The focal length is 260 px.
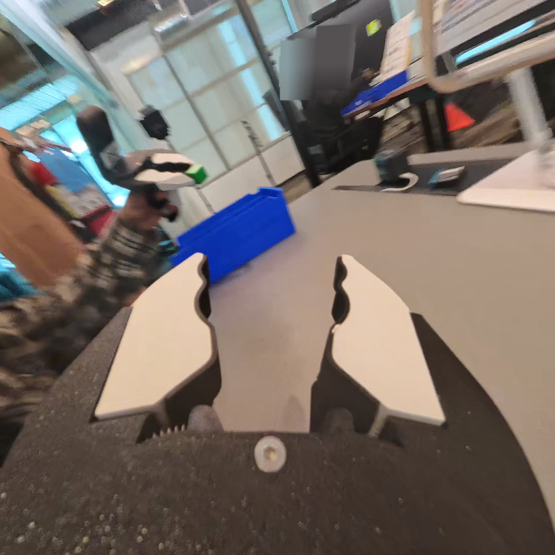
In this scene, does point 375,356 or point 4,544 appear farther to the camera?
point 375,356

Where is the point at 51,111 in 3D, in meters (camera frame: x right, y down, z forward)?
(-3.065, -2.237, 3.417)

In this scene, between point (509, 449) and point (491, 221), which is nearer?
point (509, 449)

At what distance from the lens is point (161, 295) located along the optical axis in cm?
9.5

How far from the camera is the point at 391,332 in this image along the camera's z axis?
8.3 centimetres

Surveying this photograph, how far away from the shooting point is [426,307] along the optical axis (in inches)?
10.43

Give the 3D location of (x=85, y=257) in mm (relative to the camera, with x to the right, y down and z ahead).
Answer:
(-355, -36, 470)

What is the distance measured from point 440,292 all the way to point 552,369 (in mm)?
106

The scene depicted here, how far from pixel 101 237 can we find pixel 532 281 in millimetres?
602

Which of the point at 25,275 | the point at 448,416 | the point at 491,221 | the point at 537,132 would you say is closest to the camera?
the point at 448,416

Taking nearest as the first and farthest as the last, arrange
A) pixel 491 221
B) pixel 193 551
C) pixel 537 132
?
pixel 193 551
pixel 491 221
pixel 537 132

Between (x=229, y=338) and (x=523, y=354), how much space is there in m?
0.316

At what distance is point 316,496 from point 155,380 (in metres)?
0.044

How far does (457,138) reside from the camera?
111.27 inches

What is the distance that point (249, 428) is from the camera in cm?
24.8

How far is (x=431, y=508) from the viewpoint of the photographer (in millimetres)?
44

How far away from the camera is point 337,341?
0.079 m

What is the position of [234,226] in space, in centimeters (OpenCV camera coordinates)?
(-9.3, -10.9, 54.7)

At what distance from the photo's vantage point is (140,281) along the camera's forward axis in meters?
0.493

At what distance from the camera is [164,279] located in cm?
10.3

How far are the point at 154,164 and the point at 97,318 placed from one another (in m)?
0.284

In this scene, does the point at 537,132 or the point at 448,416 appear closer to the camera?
the point at 448,416

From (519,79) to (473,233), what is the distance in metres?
0.188
